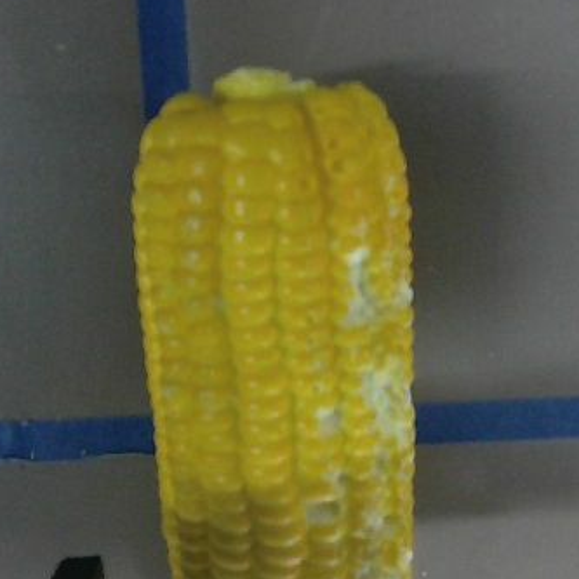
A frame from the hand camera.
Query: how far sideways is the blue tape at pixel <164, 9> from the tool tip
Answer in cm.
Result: 3.7 cm to the left
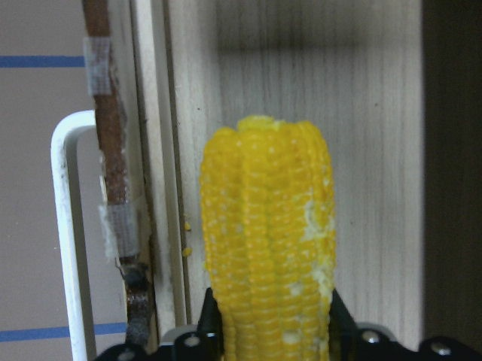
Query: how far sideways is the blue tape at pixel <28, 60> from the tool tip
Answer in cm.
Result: 19.5 cm to the left
